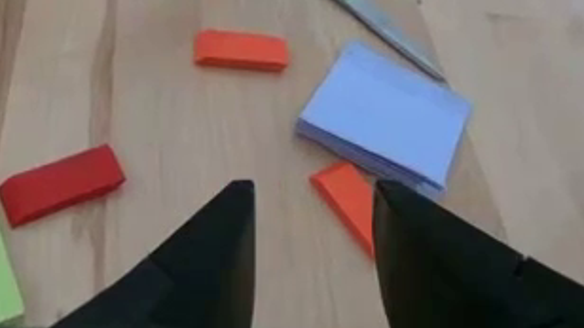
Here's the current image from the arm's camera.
Can you estimate how long the red block at pixel (61, 184) is?
5.0 cm
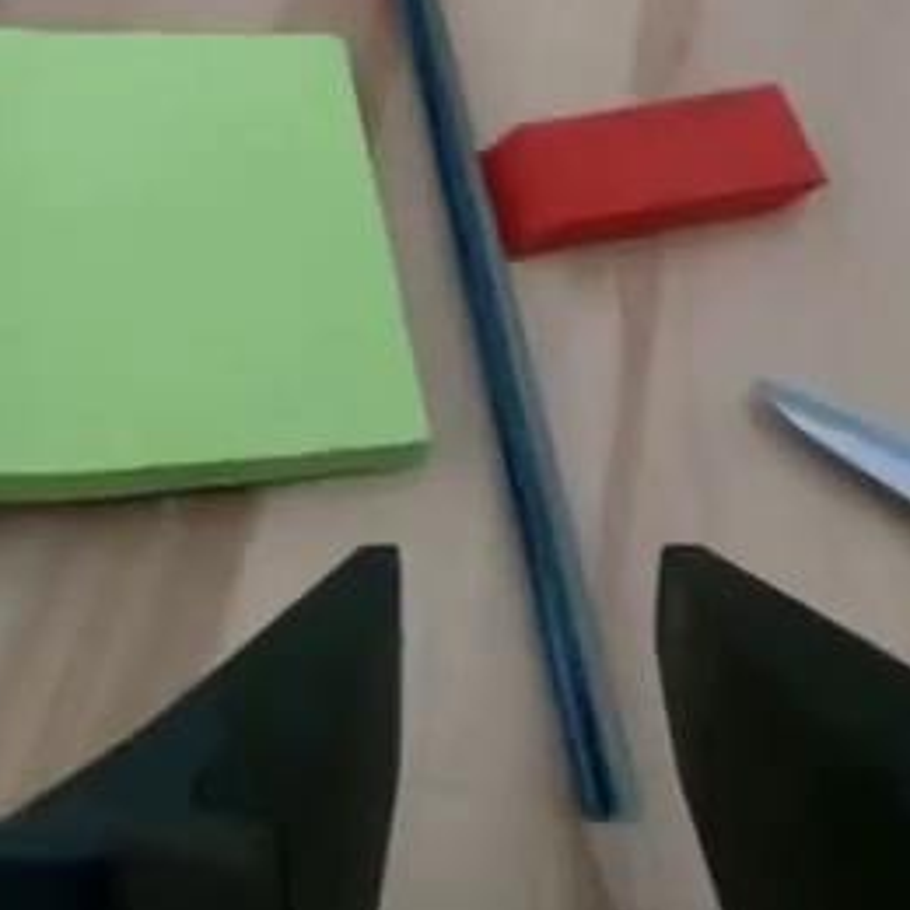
Can you estimate how long the small red block at pixel (652, 166) is?
5.0 cm
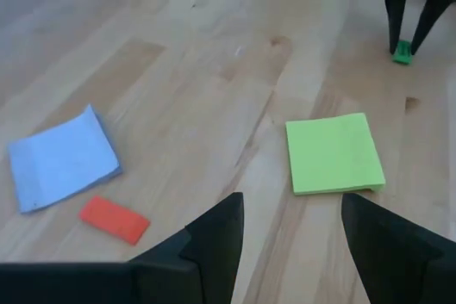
Can you estimate how long the orange block at pixel (114, 219) is?
5.1 cm
